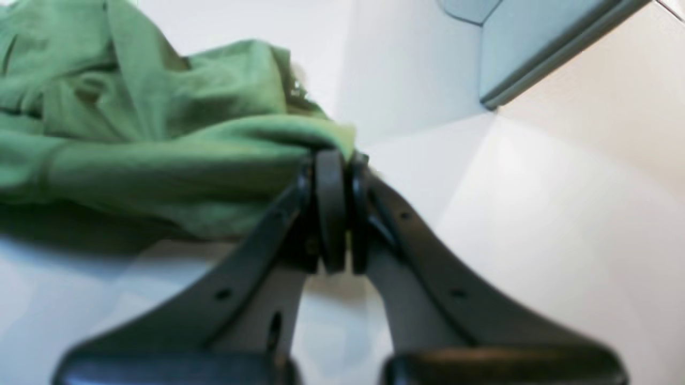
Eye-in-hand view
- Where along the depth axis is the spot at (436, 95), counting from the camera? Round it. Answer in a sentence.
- Its depth is about 31 cm.
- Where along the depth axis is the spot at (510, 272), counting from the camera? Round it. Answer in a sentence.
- Its depth is about 28 cm.
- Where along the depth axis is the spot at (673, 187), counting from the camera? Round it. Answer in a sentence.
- Its depth is about 35 cm.
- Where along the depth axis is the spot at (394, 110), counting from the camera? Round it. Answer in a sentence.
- Its depth is about 29 cm.
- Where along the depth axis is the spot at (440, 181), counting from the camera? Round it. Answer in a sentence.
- Its depth is about 29 cm.
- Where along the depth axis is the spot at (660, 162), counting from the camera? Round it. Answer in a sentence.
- Its depth is about 36 cm.
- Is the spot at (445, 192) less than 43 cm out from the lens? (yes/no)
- yes
